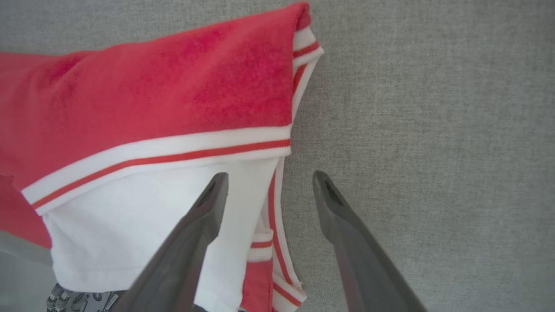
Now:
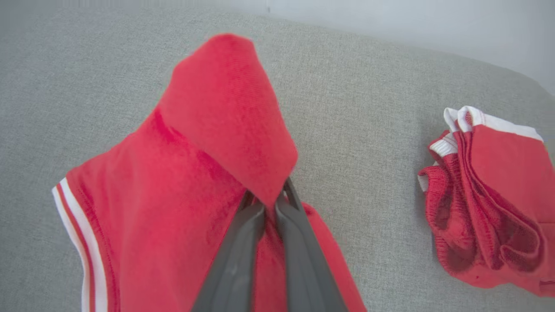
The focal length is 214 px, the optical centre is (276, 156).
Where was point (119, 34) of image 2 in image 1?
out of view
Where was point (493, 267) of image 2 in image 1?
out of view
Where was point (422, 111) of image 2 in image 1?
out of view
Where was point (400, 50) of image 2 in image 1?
out of view
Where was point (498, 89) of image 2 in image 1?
out of view
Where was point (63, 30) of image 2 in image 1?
out of view
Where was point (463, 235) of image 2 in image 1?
out of view
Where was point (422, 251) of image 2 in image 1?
out of view
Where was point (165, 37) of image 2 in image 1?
out of view
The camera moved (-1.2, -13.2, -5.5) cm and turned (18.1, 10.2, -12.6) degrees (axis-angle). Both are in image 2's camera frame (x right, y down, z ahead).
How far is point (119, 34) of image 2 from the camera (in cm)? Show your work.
In image 1: out of view, so can't triangulate
Estimated depth ≈ 25.5 cm
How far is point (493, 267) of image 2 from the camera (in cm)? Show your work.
In image 1: out of view, so can't triangulate
Estimated depth ≈ 14.8 cm
